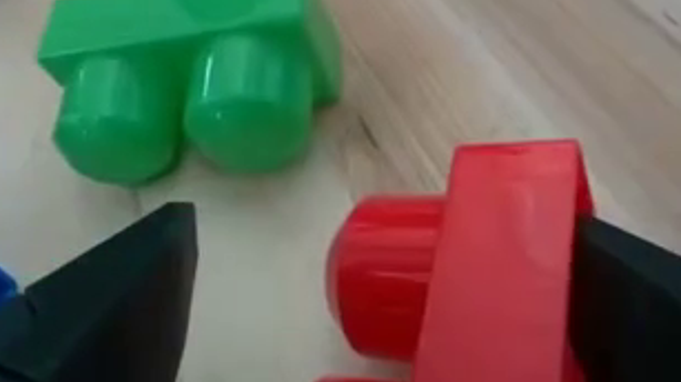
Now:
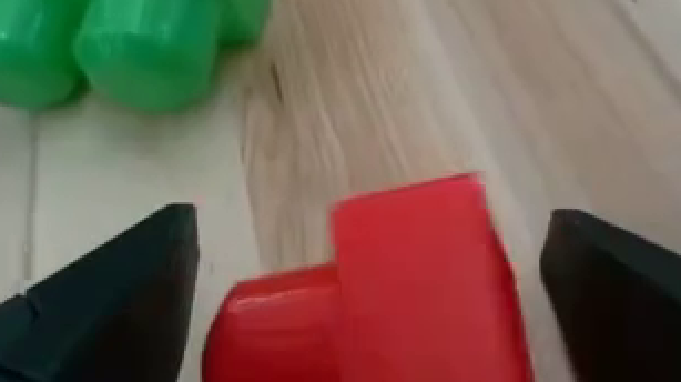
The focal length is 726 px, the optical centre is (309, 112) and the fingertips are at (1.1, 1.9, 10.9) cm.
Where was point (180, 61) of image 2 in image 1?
[289, 119]
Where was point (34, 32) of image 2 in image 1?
[137, 109]
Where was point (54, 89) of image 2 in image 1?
[157, 162]
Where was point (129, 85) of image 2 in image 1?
[242, 147]
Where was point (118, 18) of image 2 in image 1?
[225, 87]
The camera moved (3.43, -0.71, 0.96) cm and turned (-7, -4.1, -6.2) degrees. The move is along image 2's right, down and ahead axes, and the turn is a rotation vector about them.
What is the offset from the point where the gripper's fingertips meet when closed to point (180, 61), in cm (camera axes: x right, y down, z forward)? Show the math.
In image 1: (289, 119)
Lens distortion: small
With the camera's turn undone = (289, 119) rotated by (7, 4.1, 6.2) degrees = (345, 31)
Shift in x = 345 - 180 = 165 px
Pixels from centre = 345 - 309 = 36 px
Depth = (focal length * move right - pixels from centre * move ahead) / shift = (726 * 3.43 - 36 * 0.96) / 165 = (2490.18 - 34.56) / 165 = 2455.62 / 165 = 14.9 cm
Right of the camera = (x - centre x) * depth / focal length = (180 - 309) * 14.9 / 726 = -2.6 cm
Down from the camera = (y - centre y) * depth / focal length = (61 - 112) * 14.9 / 726 = -1.0 cm
Offset = (right, down, depth) - fingertips = (-2.6, -1.0, 14.9) - (1.1, 1.9, 10.9) = (-3.7, -2.9, 4.0) cm
Between the fingers? no
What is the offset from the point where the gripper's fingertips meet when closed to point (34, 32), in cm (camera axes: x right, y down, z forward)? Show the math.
In image 1: (137, 109)
Lens distortion: small
With the camera's turn undone = (137, 109) rotated by (7, 4.1, 6.2) degrees = (196, 5)
Shift in x = 196 - 34 = 162 px
Pixels from centre = 196 - 309 = -113 px
Depth = (focal length * move right - pixels from centre * move ahead) / shift = (726 * 3.43 - (-113) * 0.96) / 162 = (2490.18 - (-108.48)) / 162 = 2598.66 / 162 = 16.0 cm
Right of the camera = (x - centre x) * depth / focal length = (34 - 309) * 16.0 / 726 = -6.1 cm
Down from the camera = (y - centre y) * depth / focal length = (32 - 112) * 16.0 / 726 = -1.8 cm
Offset = (right, down, depth) - fingertips = (-6.1, -1.8, 16.0) - (1.1, 1.9, 10.9) = (-7.2, -3.7, 5.1) cm
Between the fingers? no
